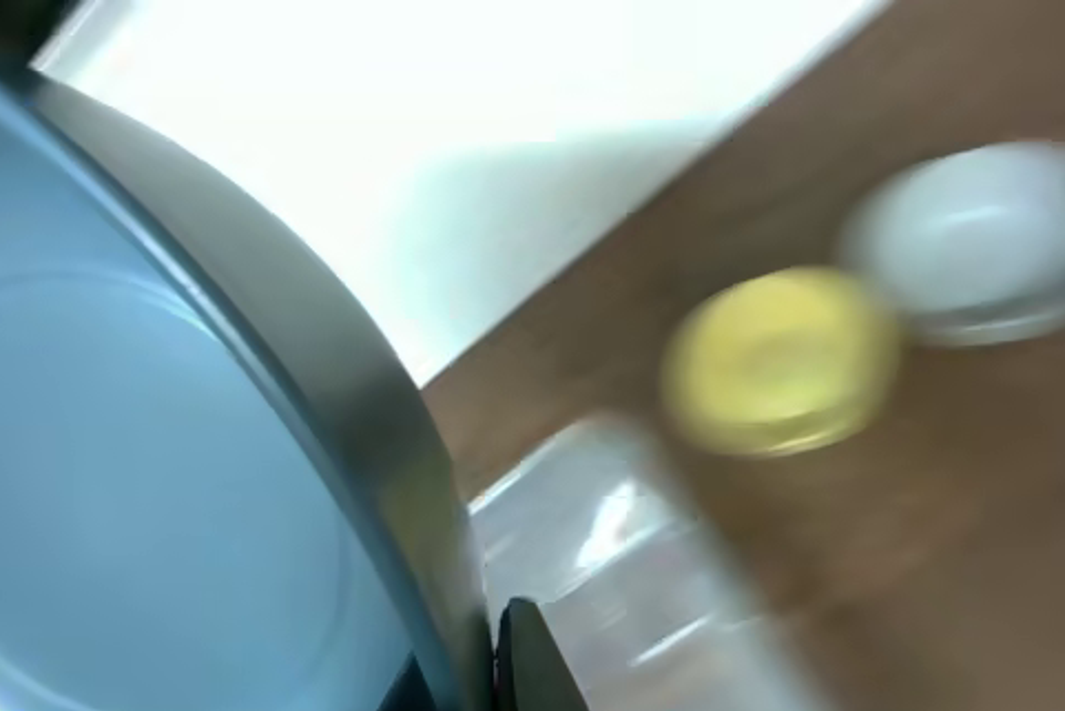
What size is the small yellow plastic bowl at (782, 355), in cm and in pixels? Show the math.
Real size ≈ 15.0 cm
Edges: (664, 397), (894, 332)
Size in the image = √((894 - 664)² + (397 - 332)²) = 239 px
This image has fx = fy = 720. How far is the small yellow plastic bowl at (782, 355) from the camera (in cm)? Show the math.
Distance = focal length × real size / size in the image = 720 × 15.0 / 239 = 45.2 cm
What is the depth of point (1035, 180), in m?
0.428
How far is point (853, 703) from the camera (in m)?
0.380
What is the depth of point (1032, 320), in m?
0.401
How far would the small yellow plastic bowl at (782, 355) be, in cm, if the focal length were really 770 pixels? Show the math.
Distance = focal length × real size / size in the image = 770 × 15.0 / 239 = 48.3 cm
